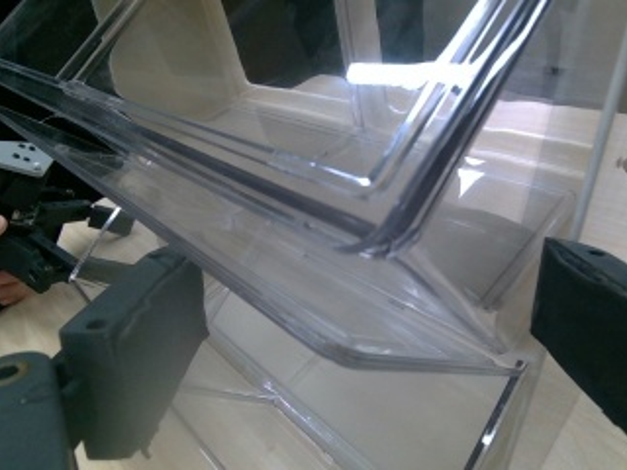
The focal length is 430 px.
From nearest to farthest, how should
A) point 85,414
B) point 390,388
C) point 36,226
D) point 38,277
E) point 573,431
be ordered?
point 85,414 < point 573,431 < point 390,388 < point 38,277 < point 36,226

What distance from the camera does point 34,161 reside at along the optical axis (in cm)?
34.9

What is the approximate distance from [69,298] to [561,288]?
423 mm

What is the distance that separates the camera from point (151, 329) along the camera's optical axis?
0.249 ft

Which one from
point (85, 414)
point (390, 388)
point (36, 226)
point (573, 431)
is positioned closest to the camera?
point (85, 414)

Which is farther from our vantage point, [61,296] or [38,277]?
[61,296]

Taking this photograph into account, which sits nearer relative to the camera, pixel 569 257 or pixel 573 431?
pixel 569 257

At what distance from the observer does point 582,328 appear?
0.268 feet

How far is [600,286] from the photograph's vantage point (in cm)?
7.6

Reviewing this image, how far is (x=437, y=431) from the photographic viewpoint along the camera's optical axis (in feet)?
0.757

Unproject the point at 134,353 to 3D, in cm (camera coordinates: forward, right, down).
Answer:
(7.1, -2.9, 1.9)

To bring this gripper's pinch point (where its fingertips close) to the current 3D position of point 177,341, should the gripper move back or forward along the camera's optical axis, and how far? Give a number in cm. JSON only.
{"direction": "back", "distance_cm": 2.6}

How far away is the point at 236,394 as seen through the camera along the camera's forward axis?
11.01 inches

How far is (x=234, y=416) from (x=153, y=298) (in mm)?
220

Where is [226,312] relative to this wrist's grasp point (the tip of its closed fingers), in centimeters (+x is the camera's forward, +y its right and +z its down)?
(22.6, -8.2, 5.2)

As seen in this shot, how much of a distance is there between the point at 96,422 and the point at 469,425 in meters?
0.214

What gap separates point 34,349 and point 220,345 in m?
0.171

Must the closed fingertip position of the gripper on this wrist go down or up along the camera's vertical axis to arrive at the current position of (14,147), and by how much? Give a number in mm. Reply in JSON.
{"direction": "up", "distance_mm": 79}

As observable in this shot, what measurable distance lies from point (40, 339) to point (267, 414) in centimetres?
23.0

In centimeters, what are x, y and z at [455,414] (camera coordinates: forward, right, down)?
(23.6, 8.0, 10.1)

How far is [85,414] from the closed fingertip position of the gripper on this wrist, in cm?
6.9

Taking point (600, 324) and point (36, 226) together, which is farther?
point (36, 226)

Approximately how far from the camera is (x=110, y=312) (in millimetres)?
70

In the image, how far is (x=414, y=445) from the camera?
0.228 metres

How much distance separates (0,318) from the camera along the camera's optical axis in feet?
1.326

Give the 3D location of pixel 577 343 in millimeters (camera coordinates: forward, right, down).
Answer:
(84, 54, 22)
